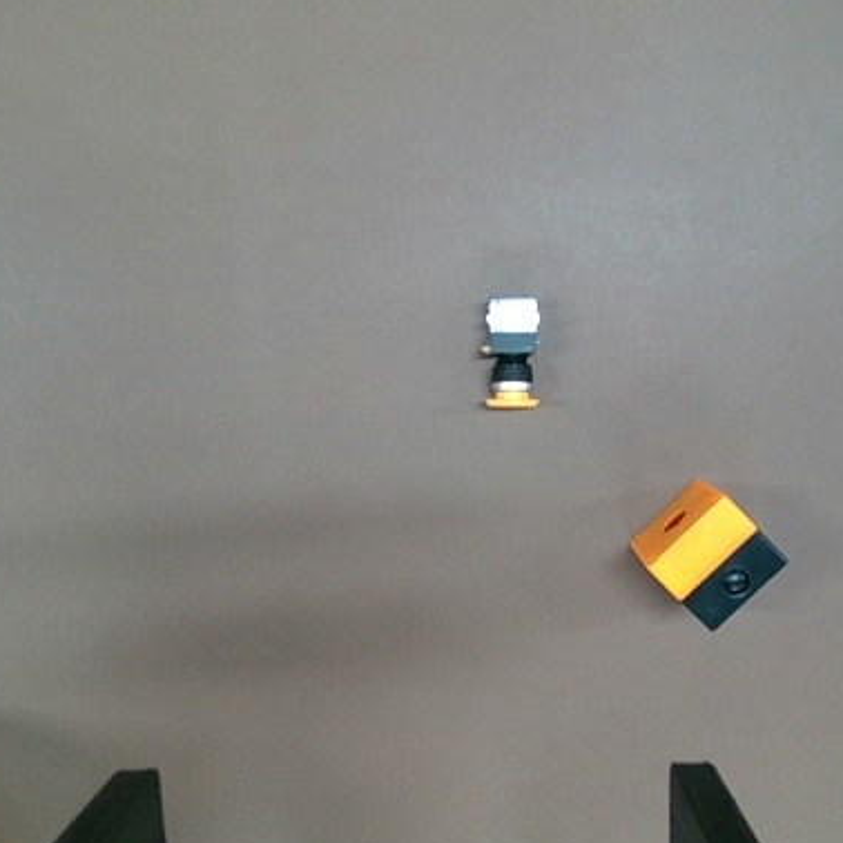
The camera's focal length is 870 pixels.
In the left-right direction, how far is the cube at (703, 549) from the fingers? Use inches. Positive means right.
+6.6
How much further along its pointing direction must the tool tip go to reach the level of the cube at (703, 549)? Use inches.
16.0
